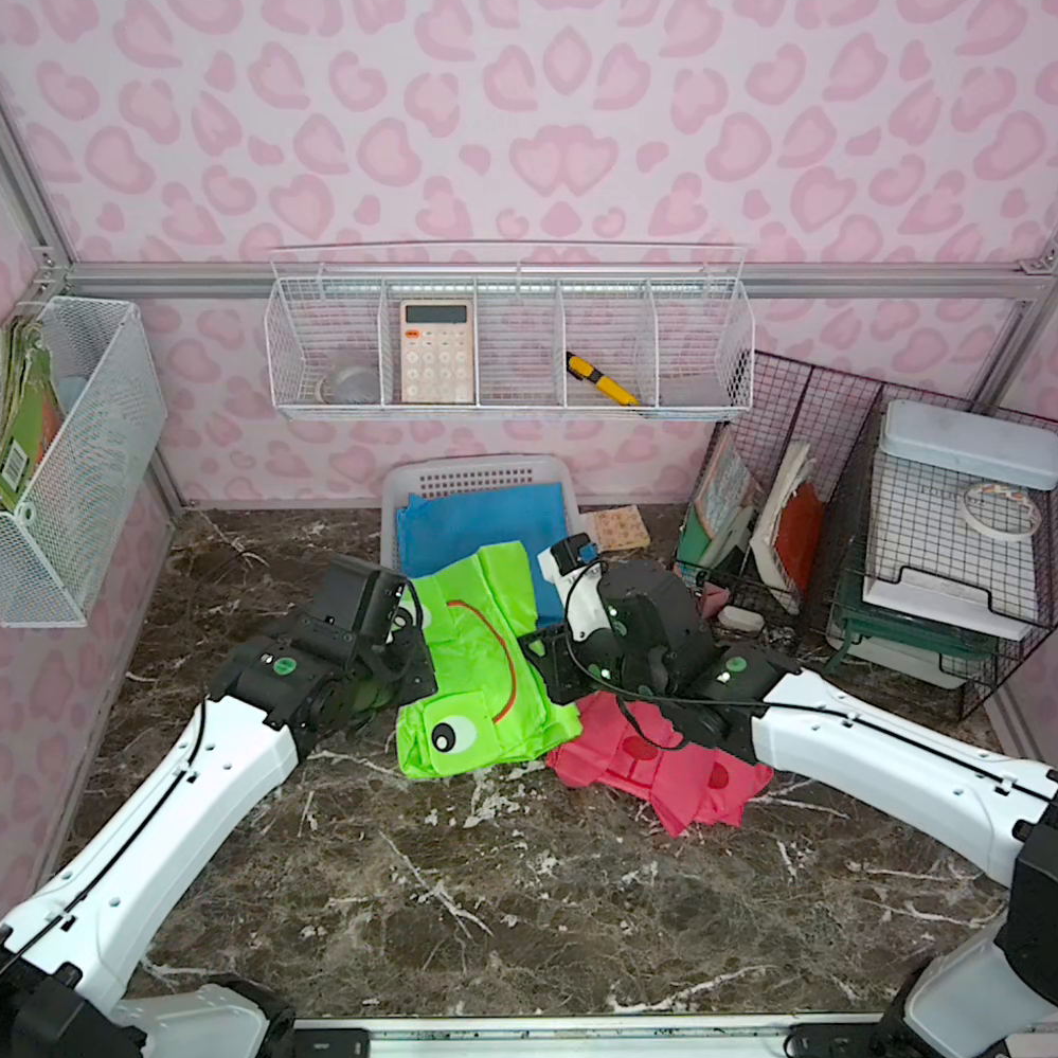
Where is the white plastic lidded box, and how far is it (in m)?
(943, 534), 0.907 m
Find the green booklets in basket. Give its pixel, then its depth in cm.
(32, 405), 74.3 cm
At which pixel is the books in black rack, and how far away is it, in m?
(788, 539), 1.076 m
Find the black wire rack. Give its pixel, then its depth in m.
(921, 545), 0.898 m
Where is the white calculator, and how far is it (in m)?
(436, 359), 0.959 m
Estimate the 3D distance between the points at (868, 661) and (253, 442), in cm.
92.3
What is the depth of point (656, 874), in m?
0.87
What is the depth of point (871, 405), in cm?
105.5
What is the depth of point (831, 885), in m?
0.86
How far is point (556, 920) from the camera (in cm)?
84.2
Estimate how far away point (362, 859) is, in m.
0.88
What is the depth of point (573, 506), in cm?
108.6
